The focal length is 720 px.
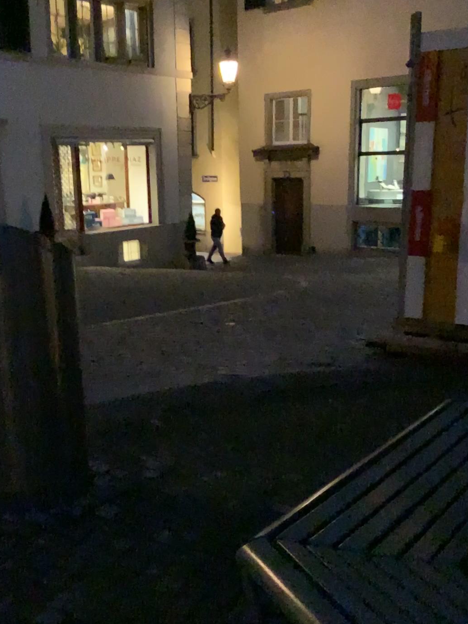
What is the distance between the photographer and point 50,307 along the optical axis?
2723mm

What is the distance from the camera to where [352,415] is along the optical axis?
405 centimetres

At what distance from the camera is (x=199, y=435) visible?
3790 millimetres

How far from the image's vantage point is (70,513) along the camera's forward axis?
282 cm

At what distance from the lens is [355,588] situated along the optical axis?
1622 millimetres

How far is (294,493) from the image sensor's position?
3.04 meters

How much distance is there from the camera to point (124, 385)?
15.3 ft

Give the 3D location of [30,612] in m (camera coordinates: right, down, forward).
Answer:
(-0.63, 0.93, 2.19)

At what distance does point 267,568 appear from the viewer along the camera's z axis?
1.70 metres

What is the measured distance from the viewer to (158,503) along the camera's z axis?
2964mm

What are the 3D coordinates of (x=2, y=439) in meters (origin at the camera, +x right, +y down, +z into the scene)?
(-0.92, 0.51, 2.82)

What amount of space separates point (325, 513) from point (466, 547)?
1.21 ft

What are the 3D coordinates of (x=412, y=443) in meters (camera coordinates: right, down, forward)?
(0.62, 0.45, 2.51)
